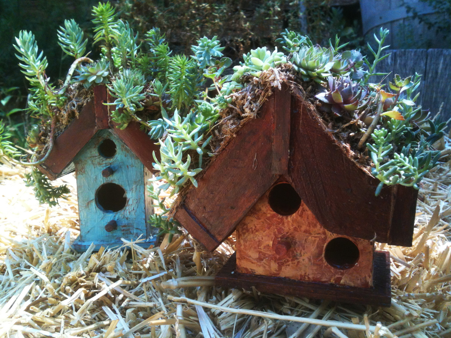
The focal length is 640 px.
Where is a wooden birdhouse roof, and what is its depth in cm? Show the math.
Pixel: (301, 167)
Edge pixels: (207, 169), (416, 196)
Size in pixels = √((416 − 207)² + (196 − 169)²) = 211 px
True size ≈ 19.6 cm
Distance = focal length × true size ÷ size in pixels = 640 × 19.6 ÷ 211 = 59.5 cm
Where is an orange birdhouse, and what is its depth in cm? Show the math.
Pixel: (299, 211)
Edge pixels: (212, 160), (389, 267)
Size in pixels = √((389 − 212)² + (267 − 160)²) = 207 px
True size ≈ 20.0 cm
Distance = focal length × true size ÷ size in pixels = 640 × 20.0 ÷ 207 = 61.8 cm
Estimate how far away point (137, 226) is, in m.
0.787
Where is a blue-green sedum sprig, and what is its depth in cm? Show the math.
Pixel: (72, 39)
Edge pixels: (65, 20), (78, 57)
Size in pixels = √((78 − 65)² + (57 − 20)²) = 39 px
True size ≈ 4.6 cm
Distance = focal length × true size ÷ size in pixels = 640 × 4.6 ÷ 39 = 75.5 cm
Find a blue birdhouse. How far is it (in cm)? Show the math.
Pixel: (106, 176)
Edge pixels: (95, 87), (122, 243)
Size in pixels = √((122 − 95)² + (243 − 87)²) = 158 px
True size ≈ 19.3 cm
Distance = focal length × true size ÷ size in pixels = 640 × 19.3 ÷ 158 = 78.2 cm
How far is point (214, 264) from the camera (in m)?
0.739
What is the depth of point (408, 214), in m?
0.577
